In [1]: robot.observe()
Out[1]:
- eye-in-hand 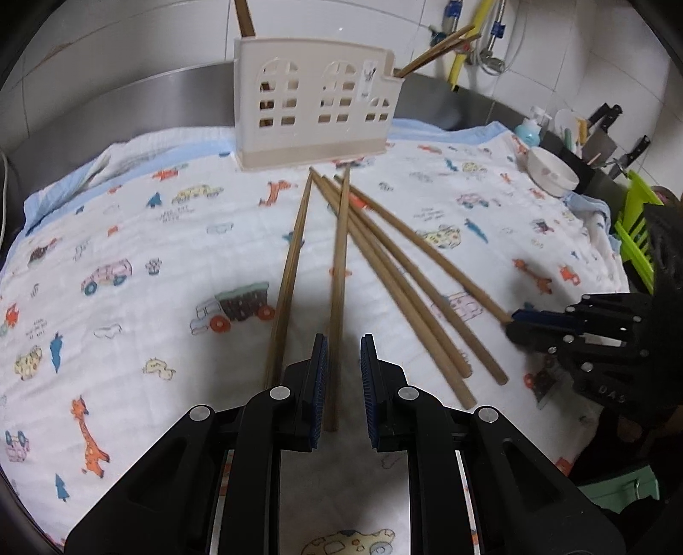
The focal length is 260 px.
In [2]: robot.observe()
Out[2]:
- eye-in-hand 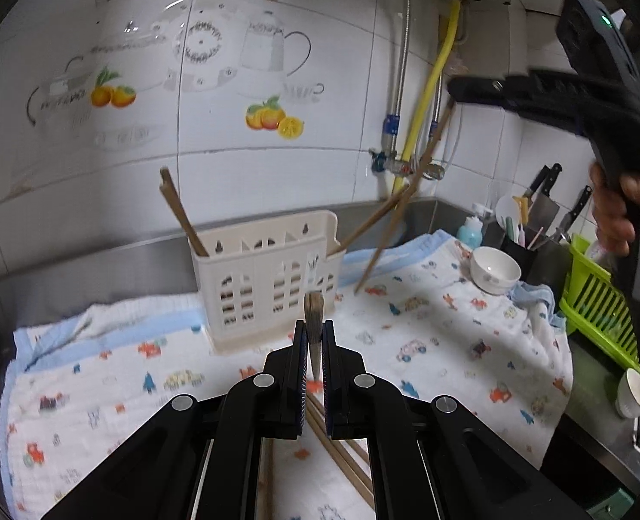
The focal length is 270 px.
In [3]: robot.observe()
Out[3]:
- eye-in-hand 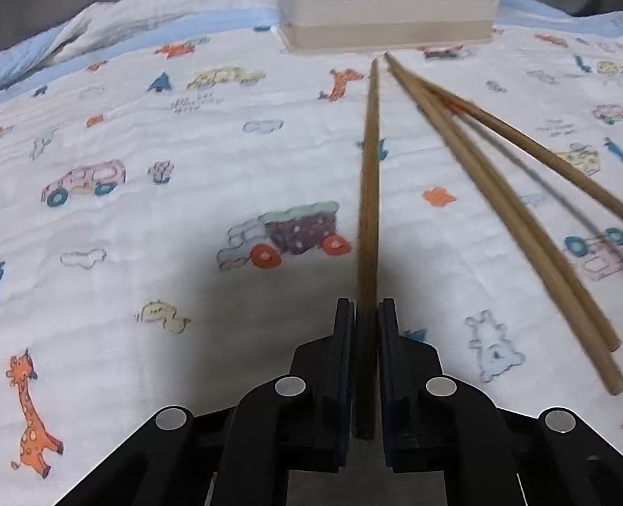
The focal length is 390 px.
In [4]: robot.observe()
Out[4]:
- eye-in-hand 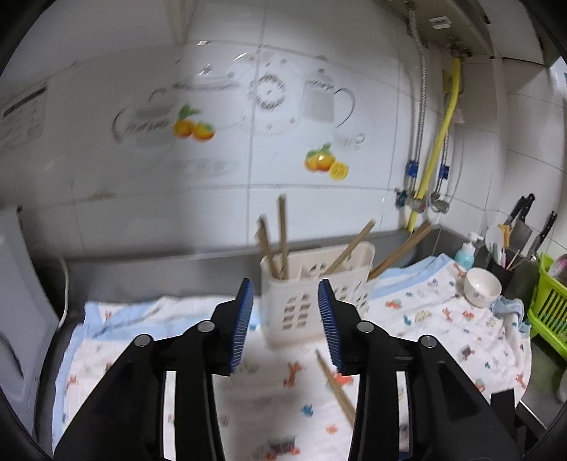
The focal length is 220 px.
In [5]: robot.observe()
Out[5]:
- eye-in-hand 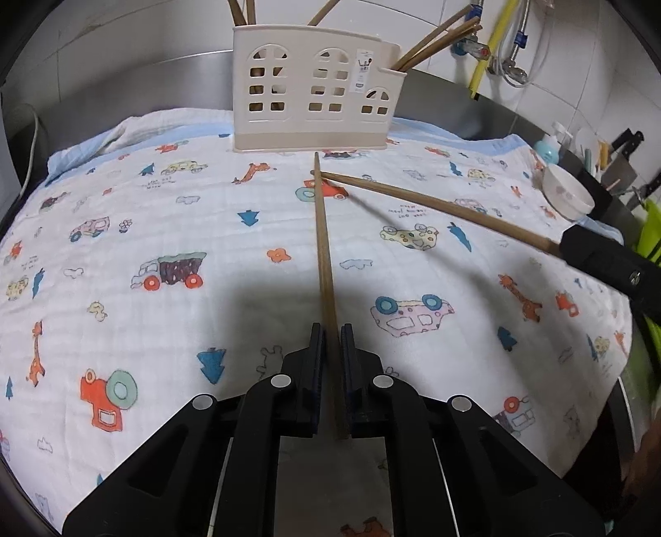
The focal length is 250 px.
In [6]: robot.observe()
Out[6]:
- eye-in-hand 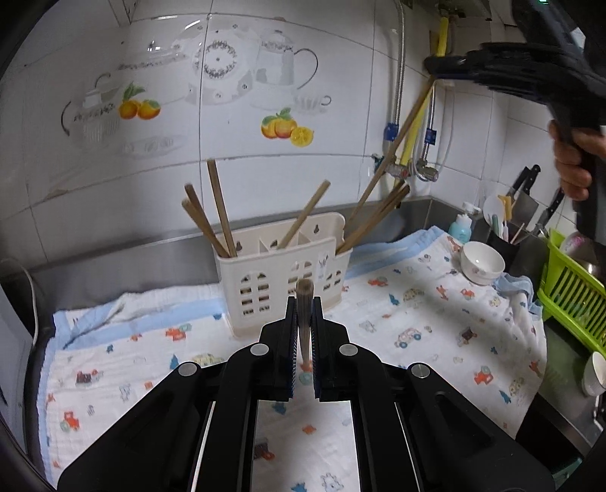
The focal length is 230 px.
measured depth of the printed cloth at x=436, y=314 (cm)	37
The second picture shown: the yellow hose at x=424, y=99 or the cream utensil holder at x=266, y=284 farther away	yellow hose
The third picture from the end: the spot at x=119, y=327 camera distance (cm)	28
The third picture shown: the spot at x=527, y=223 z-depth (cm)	16
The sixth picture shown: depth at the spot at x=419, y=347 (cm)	31
